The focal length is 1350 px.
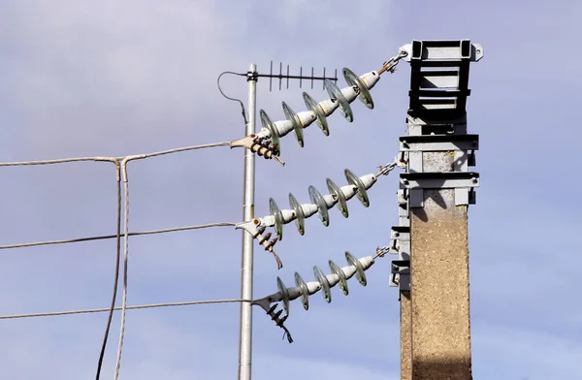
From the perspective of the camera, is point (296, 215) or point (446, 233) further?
point (296, 215)

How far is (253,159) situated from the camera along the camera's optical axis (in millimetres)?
19000

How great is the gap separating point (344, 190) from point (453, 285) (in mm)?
2927

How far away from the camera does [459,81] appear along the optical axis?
13812mm

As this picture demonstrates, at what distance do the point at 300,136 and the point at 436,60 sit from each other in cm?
264

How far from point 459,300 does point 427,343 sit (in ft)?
1.77

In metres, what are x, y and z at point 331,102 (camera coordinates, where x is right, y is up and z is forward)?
(0.46, 1.00, 15.40)

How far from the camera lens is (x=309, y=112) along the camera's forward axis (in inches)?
615

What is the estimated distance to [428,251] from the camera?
542 inches

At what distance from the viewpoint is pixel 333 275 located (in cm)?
1772

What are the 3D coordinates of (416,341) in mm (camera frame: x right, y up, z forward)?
(1262, -1525, 13516)

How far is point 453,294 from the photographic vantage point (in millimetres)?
13594

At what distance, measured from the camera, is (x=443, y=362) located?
13.4 m

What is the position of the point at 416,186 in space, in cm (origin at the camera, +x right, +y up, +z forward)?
(130, 4, 1395)

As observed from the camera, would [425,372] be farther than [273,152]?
No

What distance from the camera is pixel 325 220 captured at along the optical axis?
53.8 feet

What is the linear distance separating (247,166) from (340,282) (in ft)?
7.62

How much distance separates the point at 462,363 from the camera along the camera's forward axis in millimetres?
13383

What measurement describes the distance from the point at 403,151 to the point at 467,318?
6.21 ft

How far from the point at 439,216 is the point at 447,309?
0.99 meters
